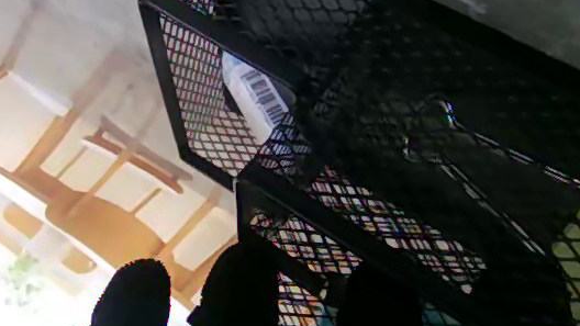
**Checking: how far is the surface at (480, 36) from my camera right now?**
Close to 14.8 cm.

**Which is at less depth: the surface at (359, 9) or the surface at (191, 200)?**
Going with the surface at (359, 9).

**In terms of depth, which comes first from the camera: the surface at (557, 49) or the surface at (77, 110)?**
It's the surface at (557, 49).

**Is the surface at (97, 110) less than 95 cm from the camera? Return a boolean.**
True

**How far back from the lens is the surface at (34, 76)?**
Looks like 65.9 cm.

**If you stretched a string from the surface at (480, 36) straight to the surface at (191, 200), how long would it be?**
Approximately 52.8 cm.

